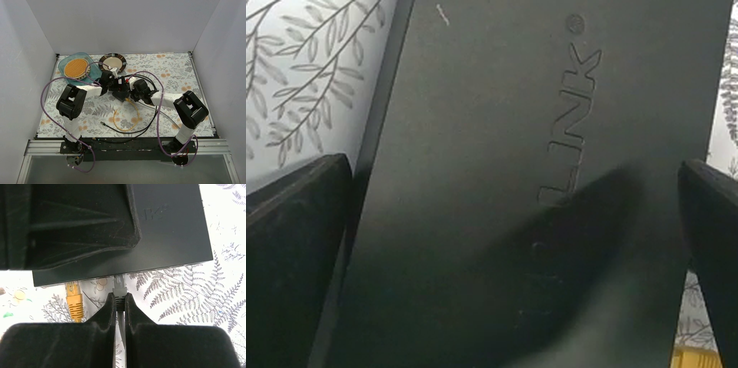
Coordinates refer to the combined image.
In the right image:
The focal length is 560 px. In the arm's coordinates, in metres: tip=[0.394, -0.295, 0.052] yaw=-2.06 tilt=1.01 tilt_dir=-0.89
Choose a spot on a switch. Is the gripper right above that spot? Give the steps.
Switch: at (551, 57)
Spot straight below the gripper: (513, 173)
Gap right in the picture ≈ 0.009 m
Gap up in the picture ≈ 0.031 m
Picture right, in the arm's axes = (cos(yaw), sin(yaw)) = (cos(-2.06), sin(-2.06)) = (-0.470, -0.883)
Picture up, in the arm's axes = (-sin(yaw), cos(yaw)) = (0.883, -0.470)
Move = gap right × picture right + gap up × picture up = 0.009 × (-0.470, -0.883) + 0.031 × (0.883, -0.470) = (0.023, -0.023) m
Goal = tip + move = (0.394, -0.295) + (0.023, -0.023) = (0.417, -0.318) m
Length of the move = √(0.023² + (-0.023)²) = 0.033 m
Lined up (within 0.02 m)? 0.033 ≥ 0.02, so no
